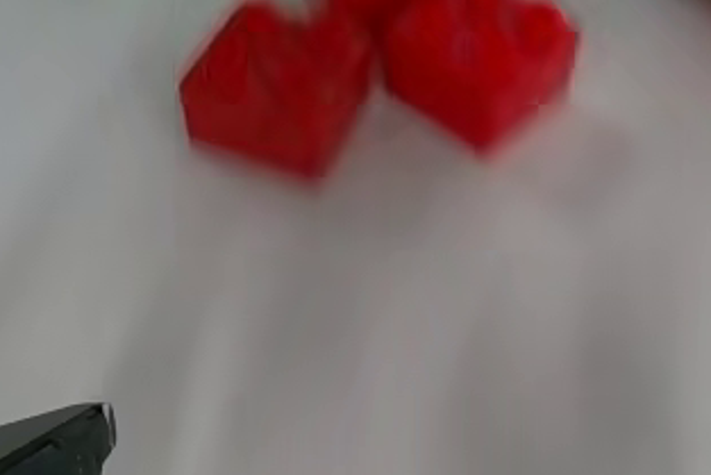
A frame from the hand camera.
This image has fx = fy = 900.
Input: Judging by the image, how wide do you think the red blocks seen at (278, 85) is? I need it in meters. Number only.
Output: 0.035
